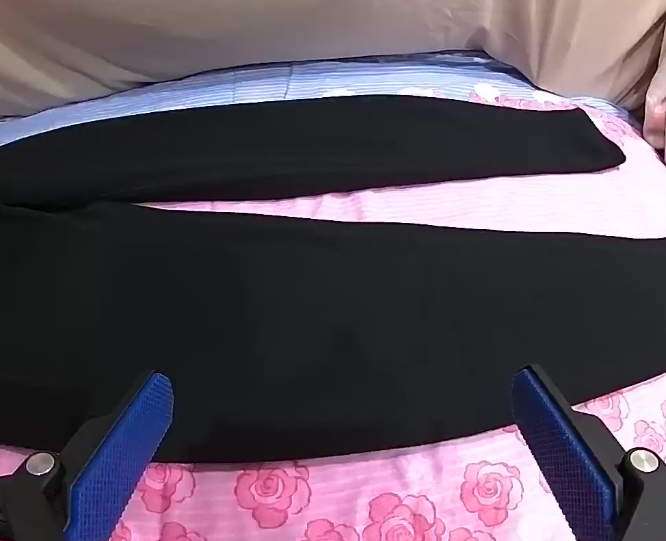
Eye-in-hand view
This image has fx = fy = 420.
[INFO] viewer distance to the point at 355,228 (cm): 30.3
[INFO] camera depth of the point at 628,219 (cm): 33.2
[INFO] distance from camera to the point at 459,459 (cm): 19.2
[INFO] the point at 321,109 observed depth (cm): 41.2
[INFO] measured distance the point at 212,303 to the point at 459,459 (cm): 16.7
[INFO] the point at 212,303 range from camera (cm): 25.2
